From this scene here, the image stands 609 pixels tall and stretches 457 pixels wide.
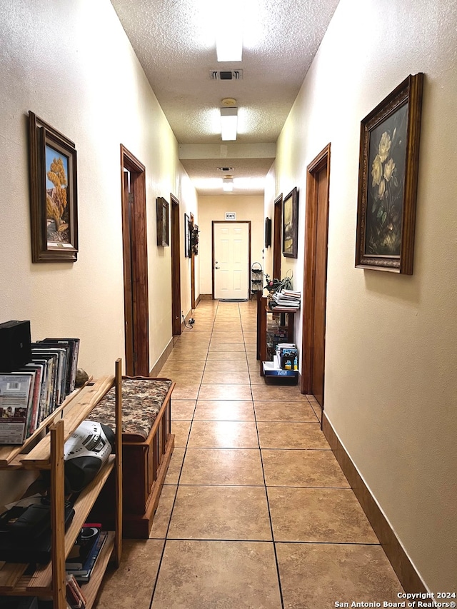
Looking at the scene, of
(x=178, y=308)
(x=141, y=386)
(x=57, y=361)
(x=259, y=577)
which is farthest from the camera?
(x=178, y=308)

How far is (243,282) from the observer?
425 inches

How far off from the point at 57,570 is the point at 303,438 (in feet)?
6.86

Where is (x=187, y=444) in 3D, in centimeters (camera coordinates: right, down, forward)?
(-28, 94, 277)

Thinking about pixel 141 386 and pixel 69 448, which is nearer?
pixel 69 448

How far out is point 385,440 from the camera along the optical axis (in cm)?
178

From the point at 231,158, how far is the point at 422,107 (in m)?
5.03

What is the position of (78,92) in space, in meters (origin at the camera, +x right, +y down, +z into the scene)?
(-0.75, -1.05, 2.04)

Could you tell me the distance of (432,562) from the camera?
135 cm

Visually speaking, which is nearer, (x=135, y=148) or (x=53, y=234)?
(x=53, y=234)

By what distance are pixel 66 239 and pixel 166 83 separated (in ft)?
8.69

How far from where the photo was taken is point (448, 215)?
4.19ft

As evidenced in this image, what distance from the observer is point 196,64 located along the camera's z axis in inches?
136

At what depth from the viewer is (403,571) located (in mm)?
1566

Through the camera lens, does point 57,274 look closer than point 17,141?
No

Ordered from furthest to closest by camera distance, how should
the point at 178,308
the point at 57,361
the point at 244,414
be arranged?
the point at 178,308, the point at 244,414, the point at 57,361

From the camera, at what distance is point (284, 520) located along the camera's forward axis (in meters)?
2.00

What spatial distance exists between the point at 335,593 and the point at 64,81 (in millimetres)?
2420

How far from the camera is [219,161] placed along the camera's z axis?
6414mm

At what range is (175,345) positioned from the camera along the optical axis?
568 centimetres

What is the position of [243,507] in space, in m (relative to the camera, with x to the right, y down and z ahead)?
(0.08, 1.03, 2.09)

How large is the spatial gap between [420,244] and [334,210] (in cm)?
134

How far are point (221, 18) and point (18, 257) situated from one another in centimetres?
207
